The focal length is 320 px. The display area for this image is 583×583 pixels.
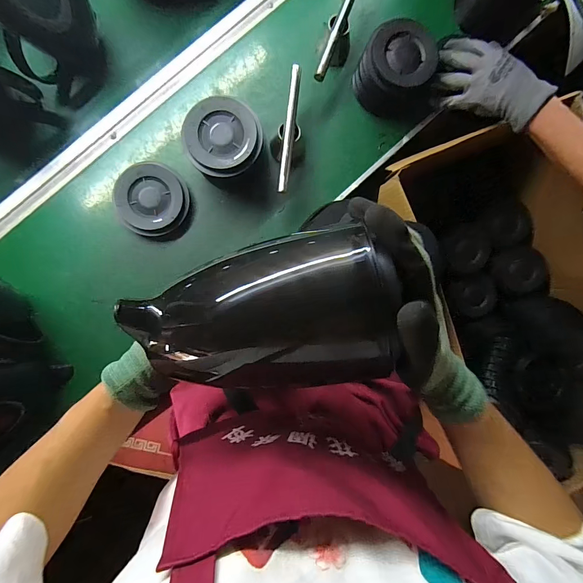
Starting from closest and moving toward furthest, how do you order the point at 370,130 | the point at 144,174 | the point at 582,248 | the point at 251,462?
the point at 251,462
the point at 144,174
the point at 370,130
the point at 582,248

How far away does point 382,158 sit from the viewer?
59.8 cm

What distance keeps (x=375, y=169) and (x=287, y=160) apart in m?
0.179

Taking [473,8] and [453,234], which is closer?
[473,8]

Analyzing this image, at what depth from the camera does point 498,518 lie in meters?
0.284

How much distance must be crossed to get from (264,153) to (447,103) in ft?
1.130

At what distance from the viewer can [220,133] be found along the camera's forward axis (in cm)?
49.3

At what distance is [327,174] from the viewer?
1.950 feet

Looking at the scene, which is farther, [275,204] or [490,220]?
[490,220]

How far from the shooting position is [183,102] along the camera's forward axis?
566 millimetres

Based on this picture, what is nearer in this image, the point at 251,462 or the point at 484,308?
the point at 251,462

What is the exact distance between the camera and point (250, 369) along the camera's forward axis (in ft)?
1.473

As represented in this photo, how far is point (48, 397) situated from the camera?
0.522 metres

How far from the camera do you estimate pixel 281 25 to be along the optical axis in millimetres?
577

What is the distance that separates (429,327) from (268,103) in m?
0.534

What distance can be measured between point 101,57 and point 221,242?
0.371m

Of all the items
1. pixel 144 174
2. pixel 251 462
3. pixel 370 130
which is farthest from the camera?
pixel 370 130

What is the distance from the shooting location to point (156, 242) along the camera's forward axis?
578 mm

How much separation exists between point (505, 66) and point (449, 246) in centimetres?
36.9

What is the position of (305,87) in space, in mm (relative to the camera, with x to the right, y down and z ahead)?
(26, -369, 580)

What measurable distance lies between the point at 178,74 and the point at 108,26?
0.152m

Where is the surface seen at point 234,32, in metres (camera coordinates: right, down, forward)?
(-0.101, -0.464, 0.575)

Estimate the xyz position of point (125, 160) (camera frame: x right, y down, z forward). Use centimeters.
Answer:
(-28.7, -22.7, 55.5)
